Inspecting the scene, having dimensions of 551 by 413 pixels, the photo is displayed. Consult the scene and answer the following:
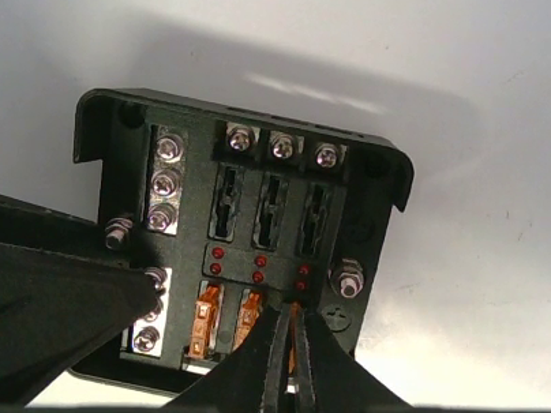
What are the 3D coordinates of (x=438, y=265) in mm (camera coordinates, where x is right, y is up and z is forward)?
(53, -19, 172)

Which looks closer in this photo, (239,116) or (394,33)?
(239,116)

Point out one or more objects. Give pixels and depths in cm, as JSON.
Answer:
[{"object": "fuse box", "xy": [250, 243], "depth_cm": 14.9}]

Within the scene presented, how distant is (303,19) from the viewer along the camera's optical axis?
6.27 inches

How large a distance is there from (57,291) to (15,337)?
1.4 cm

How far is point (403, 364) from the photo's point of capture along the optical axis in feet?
0.598

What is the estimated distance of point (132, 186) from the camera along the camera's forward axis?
0.153m

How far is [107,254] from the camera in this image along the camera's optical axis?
16.0cm

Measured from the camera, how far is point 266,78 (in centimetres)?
16.4

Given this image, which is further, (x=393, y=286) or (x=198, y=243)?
(x=393, y=286)

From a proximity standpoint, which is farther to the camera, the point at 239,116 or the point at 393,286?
the point at 393,286

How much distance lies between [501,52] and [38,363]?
0.489ft

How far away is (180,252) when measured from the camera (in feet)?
0.497

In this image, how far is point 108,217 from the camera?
6.24 inches

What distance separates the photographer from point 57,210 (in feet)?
0.550

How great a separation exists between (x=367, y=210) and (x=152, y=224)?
0.196ft

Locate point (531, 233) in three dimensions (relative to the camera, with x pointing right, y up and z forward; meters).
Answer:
(0.082, -0.009, 0.167)

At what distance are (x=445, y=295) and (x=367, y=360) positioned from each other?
0.117ft
